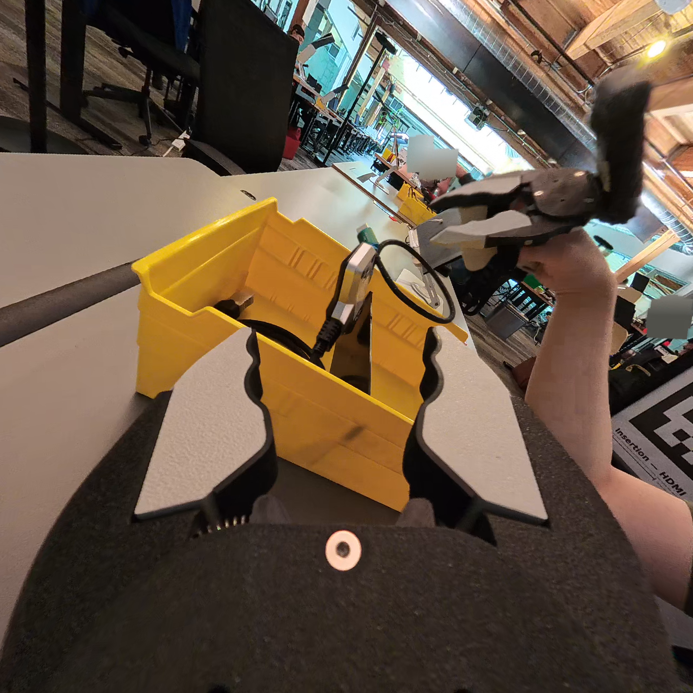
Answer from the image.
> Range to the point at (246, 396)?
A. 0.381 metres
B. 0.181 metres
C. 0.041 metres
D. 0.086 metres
D. 0.086 metres
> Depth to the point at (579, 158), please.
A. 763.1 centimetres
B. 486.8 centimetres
B. 486.8 centimetres
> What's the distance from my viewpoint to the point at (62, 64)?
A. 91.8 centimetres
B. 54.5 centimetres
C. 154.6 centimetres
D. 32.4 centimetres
C. 154.6 centimetres
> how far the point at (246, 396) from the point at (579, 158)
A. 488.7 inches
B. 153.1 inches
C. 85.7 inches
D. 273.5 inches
D. 273.5 inches
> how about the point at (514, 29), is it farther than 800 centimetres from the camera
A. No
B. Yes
A. No
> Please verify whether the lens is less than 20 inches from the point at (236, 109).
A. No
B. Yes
A. No
